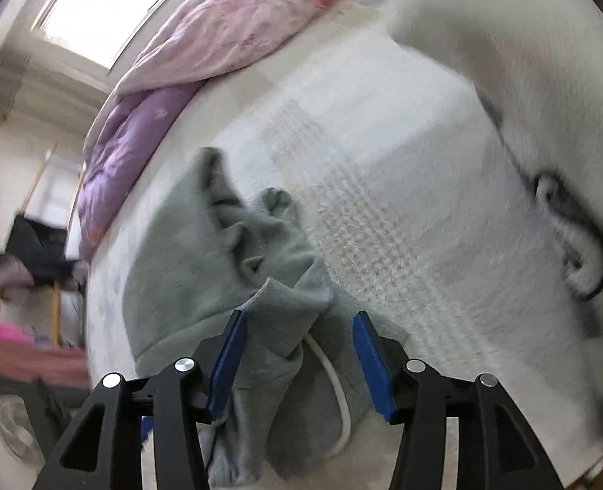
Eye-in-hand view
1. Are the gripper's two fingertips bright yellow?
No, the fingertips are blue.
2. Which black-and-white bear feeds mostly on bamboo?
The giant panda
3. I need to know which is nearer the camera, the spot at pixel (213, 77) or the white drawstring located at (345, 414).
The white drawstring located at (345, 414)
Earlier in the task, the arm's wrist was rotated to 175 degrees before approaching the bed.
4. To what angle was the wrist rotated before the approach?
175 degrees
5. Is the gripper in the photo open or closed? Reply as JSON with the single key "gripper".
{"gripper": "open"}
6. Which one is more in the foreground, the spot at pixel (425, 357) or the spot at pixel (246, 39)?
The spot at pixel (425, 357)
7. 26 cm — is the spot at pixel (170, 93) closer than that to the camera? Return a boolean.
False
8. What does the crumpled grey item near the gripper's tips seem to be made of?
Soft fabric
